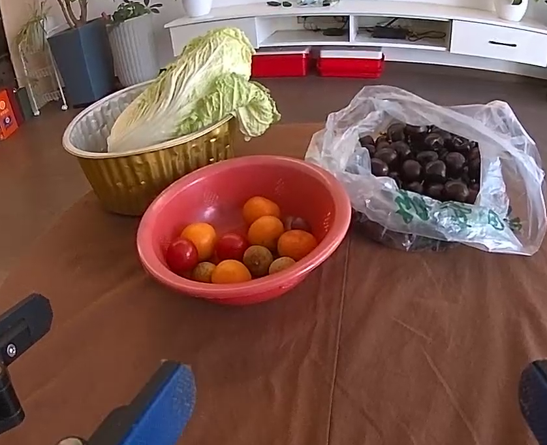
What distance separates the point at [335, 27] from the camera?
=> approximately 209.0 cm
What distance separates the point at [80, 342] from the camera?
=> approximately 33.7 cm
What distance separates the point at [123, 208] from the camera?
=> approximately 47.0 cm
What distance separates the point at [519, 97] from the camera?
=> approximately 182.1 cm
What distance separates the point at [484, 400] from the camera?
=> approximately 23.9 cm
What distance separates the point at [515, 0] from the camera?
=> approximately 146.2 cm
